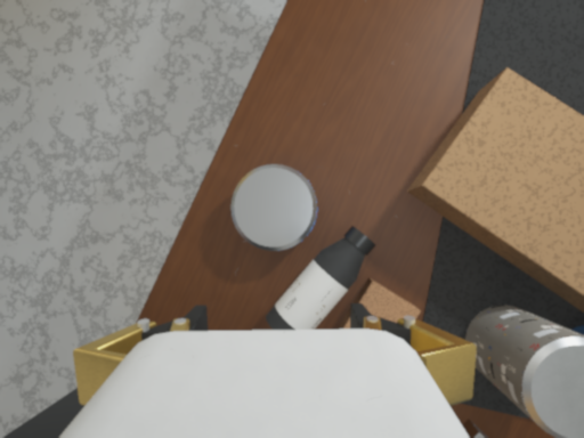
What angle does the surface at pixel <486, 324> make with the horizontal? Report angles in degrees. approx. 90°
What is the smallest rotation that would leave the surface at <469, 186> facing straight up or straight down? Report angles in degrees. approx. 0°
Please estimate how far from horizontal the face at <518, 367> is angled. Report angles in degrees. approx. 90°
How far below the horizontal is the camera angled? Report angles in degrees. approx. 85°
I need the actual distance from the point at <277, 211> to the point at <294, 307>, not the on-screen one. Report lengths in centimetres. approx. 9.2 centimetres
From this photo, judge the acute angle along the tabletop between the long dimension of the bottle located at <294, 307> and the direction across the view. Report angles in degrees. approx. 50°
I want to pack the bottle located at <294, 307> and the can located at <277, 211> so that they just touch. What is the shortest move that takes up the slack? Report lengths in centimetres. approx. 2.0 centimetres
